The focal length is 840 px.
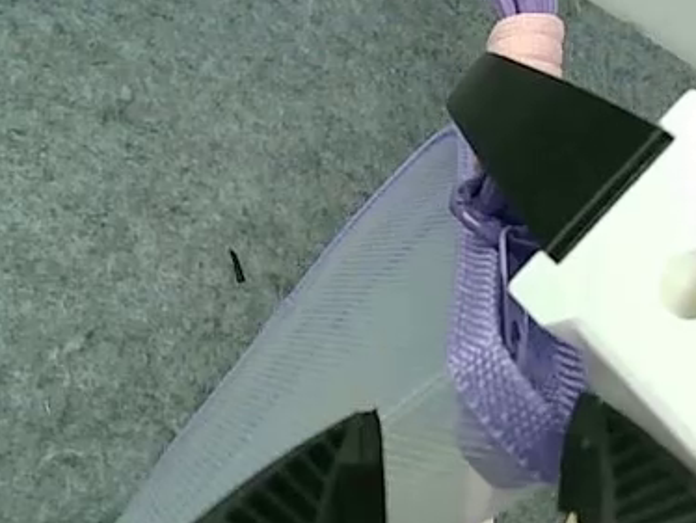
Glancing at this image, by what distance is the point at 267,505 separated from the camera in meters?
0.107

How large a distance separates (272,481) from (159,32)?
23.0cm

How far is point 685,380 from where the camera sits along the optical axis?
0.364 ft

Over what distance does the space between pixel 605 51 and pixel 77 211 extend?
0.758 ft

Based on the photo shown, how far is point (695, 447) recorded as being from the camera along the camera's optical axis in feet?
0.353

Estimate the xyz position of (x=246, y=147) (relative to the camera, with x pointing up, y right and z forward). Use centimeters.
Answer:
(4.1, -3.6, 31.2)

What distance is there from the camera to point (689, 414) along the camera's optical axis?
10.9cm

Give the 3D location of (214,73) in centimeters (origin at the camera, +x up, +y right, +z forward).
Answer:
(6.7, -4.7, 31.1)

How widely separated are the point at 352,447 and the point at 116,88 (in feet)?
0.708

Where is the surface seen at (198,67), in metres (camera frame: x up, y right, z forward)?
(0.068, -0.053, 0.309)

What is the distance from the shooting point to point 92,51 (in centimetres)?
30.0

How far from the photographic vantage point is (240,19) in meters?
0.313

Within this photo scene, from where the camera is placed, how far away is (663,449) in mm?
110

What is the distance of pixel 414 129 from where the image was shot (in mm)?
335

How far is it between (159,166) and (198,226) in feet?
0.079

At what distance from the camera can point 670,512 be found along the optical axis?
93 mm
